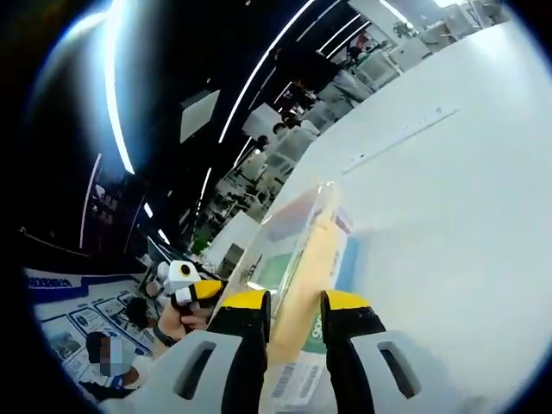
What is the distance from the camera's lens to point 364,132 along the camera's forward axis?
466mm

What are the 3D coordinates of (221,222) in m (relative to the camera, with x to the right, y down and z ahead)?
(-2.006, 0.348, 4.743)

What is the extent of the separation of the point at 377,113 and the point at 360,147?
19.3cm

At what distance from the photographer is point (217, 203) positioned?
479.6 centimetres

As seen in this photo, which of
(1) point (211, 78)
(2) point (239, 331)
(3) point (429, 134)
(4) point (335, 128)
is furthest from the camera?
(1) point (211, 78)

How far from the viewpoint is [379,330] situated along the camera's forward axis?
6.1 centimetres

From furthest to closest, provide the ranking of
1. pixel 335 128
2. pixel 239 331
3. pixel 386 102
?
pixel 335 128 → pixel 386 102 → pixel 239 331

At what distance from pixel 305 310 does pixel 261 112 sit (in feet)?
16.585

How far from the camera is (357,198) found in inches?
11.76

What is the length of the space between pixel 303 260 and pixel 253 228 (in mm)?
2078

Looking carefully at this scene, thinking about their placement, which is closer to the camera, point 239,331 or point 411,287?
point 239,331

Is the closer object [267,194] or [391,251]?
[391,251]

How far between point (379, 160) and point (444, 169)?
152 mm

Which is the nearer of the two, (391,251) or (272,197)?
(391,251)

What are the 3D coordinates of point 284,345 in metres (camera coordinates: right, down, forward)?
(-0.006, 0.087, 0.094)

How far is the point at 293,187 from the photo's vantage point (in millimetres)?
707

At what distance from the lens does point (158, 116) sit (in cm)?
201.4

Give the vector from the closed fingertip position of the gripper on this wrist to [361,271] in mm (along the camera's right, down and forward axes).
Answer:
(67, 15, 66)

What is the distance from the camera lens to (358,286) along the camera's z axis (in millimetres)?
182

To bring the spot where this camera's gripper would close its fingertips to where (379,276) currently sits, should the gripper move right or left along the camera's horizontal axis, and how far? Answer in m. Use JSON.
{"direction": "right", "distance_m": 0.079}

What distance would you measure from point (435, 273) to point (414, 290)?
0.078 feet

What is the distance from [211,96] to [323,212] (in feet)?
11.608

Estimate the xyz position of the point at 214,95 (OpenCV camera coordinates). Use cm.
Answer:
(-146.8, -211.6, 263.5)

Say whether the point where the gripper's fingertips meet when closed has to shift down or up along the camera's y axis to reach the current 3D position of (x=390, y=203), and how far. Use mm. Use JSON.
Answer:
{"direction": "up", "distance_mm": 64}

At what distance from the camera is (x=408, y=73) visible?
47.2 cm

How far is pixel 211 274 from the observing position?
1.364m

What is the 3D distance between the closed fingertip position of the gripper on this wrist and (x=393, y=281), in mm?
90
